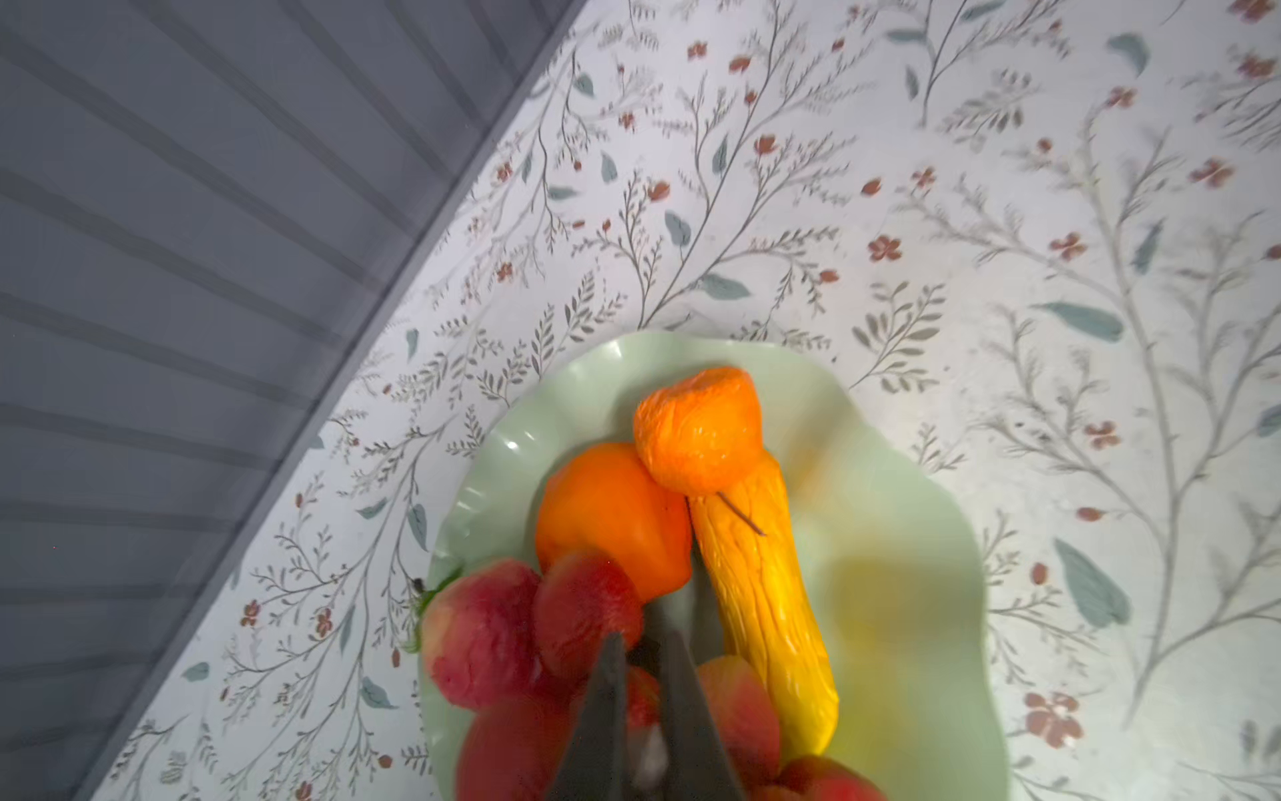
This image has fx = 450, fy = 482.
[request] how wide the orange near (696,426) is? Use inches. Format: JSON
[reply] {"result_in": 1.9}
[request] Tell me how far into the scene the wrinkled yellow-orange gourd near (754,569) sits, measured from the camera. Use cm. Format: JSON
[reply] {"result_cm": 17.9}
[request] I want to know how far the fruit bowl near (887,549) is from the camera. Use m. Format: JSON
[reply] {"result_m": 0.173}
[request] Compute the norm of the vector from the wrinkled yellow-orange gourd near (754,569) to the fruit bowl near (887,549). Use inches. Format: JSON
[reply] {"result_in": 2.0}
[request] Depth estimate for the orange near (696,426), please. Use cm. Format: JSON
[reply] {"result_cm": 16.2}
